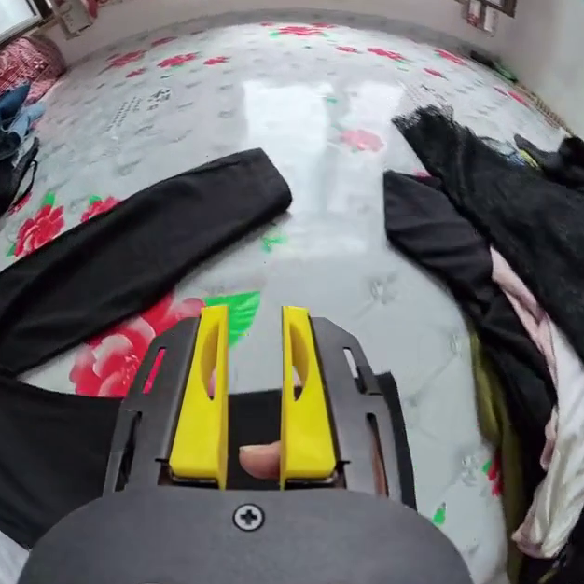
> Estimate the real-world distance between the spot at pixel (146, 296) and the spot at pixel (149, 431). Roughly is fine. Answer in a sentence.
The 3D distance between the spot at pixel (146, 296) and the spot at pixel (149, 431) comes to 10 inches.
> How far back from the lens is the spot at pixel (149, 431)? Roughly is fine. Answer in a sentence.
The camera is separated from the spot at pixel (149, 431) by 2 inches.
> Tell me the distance between the camera and the spot at pixel (362, 269). Roughly is fine. Tell me briefly.
The depth of the spot at pixel (362, 269) is 13 inches.
